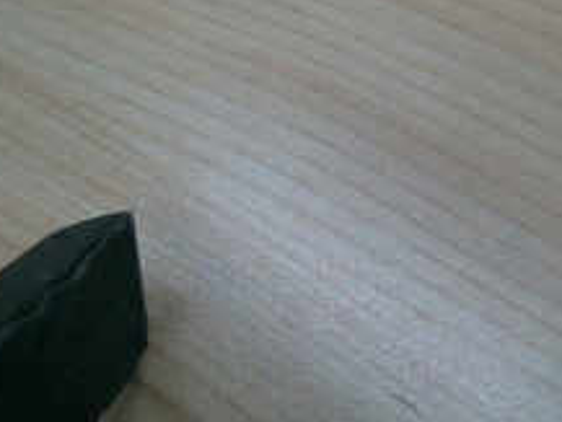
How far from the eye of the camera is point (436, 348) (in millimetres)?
93

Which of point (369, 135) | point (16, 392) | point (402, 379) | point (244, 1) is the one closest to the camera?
point (16, 392)

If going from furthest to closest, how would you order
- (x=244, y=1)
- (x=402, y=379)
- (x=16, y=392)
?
(x=244, y=1)
(x=402, y=379)
(x=16, y=392)

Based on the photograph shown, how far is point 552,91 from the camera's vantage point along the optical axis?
111 millimetres

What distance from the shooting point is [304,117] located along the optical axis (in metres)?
0.116

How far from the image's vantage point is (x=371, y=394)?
91 millimetres

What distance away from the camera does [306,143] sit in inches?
4.47

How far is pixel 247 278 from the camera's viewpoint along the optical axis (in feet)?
0.338

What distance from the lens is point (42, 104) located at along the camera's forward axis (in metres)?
0.126

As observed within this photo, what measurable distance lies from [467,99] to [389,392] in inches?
2.40

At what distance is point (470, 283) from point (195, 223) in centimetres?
5.2

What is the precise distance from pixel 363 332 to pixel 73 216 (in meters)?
0.059

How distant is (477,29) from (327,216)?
5.7 cm

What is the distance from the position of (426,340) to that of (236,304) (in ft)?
0.109

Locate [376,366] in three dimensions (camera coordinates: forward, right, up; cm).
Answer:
(9.3, 1.6, -2.6)

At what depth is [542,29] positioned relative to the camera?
118mm

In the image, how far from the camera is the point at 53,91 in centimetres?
12.8

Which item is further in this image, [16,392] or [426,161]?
[426,161]

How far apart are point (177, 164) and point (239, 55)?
29 millimetres

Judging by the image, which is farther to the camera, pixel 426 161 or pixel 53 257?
pixel 426 161

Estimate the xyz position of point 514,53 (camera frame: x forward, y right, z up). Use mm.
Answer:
(117, 51, 35)

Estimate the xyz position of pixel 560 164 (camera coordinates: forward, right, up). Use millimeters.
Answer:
(104, 55, 9)
